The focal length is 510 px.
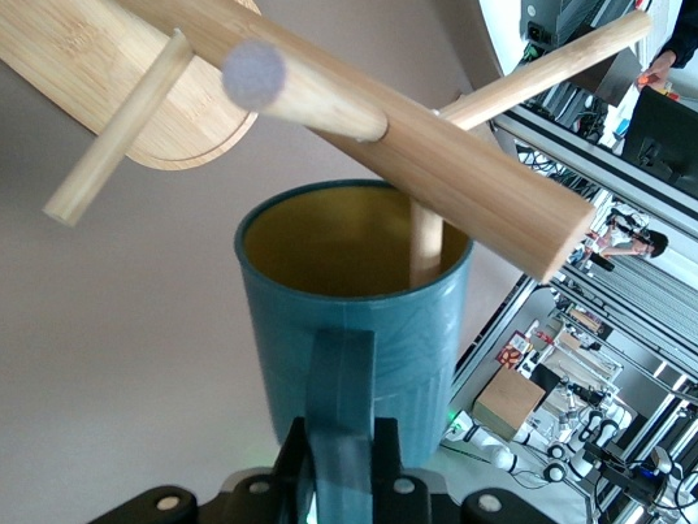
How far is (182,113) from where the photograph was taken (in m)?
0.362

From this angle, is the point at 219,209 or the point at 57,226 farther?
the point at 219,209

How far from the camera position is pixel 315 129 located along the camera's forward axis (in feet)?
0.487

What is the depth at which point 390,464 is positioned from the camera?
5.12 inches

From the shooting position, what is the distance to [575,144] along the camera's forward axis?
708 mm

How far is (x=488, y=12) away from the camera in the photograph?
0.600 metres

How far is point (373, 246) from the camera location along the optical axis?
0.669ft

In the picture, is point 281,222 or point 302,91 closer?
point 302,91

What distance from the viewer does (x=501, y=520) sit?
0.102 m

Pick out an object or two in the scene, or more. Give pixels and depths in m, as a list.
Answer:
- peg (425, 242): 0.165 m

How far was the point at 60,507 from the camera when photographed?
53.9 cm

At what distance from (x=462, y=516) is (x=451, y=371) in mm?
71

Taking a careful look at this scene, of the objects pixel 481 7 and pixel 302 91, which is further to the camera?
pixel 481 7

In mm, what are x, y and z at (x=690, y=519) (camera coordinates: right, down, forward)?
(716, 540, 1016)

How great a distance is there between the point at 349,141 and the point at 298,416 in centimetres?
8.8

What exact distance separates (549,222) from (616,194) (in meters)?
0.658

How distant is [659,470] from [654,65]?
1.143 m

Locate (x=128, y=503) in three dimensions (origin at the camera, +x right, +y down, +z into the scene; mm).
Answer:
(-48, 53, 113)
